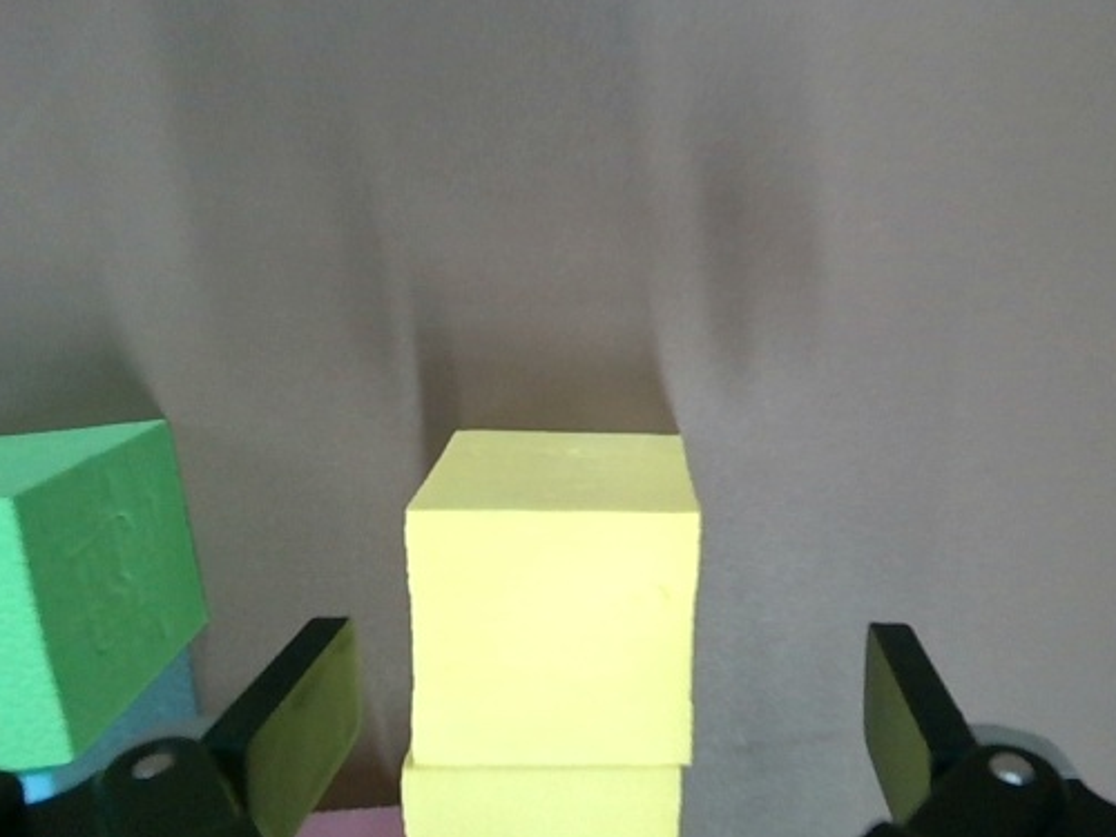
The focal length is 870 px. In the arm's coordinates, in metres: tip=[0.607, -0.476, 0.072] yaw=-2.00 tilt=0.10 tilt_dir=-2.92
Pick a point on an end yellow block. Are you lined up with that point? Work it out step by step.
End yellow block: at (552, 623)
Where the gripper would land: (611, 667)
Offset right in the picture ~ -0.011 m
Offset up in the picture ~ 0.010 m
Picture right, in the arm's axes = (cos(yaw), sin(yaw)) = (cos(-2.00), sin(-2.00)) = (-0.416, -0.909)
Picture up, in the arm's axes = (-sin(yaw), cos(yaw)) = (0.909, -0.416)
Move = offset right * picture right + offset up * picture up = -0.011 * (-0.416, -0.909) + 0.010 * (0.909, -0.416) = (0.014, 0.006) m
Goal = tip + move = (0.607, -0.476) + (0.014, 0.006) = (0.621, -0.470) m
Distance to move = sqrt(0.014**2 + 0.006**2) = 0.015 m
Lined up (within 0.02 m)? 0.015 < 0.02, so yes
